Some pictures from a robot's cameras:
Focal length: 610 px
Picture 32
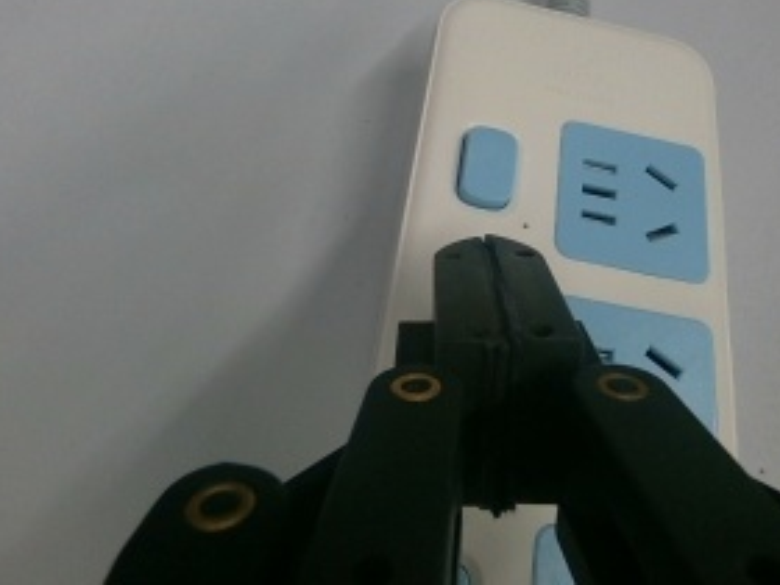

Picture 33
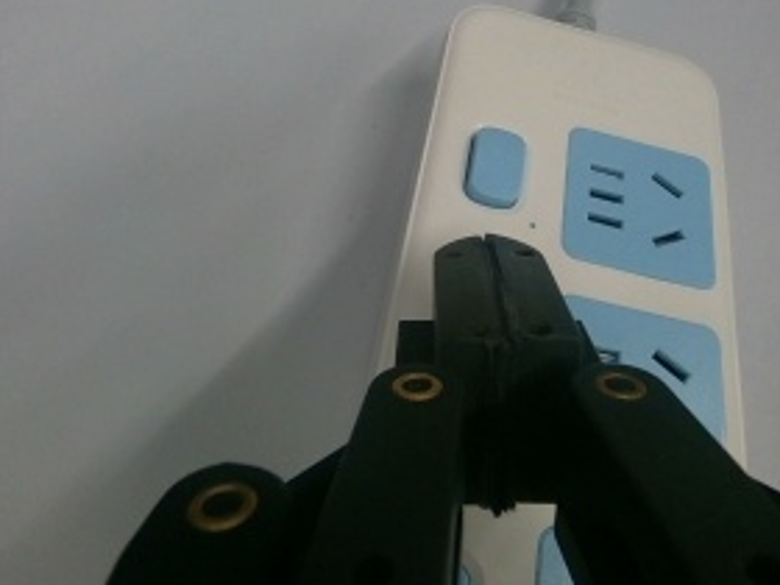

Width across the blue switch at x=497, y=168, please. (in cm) 1 centimeter or so.
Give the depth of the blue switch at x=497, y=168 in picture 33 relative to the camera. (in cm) Around 13 centimeters.
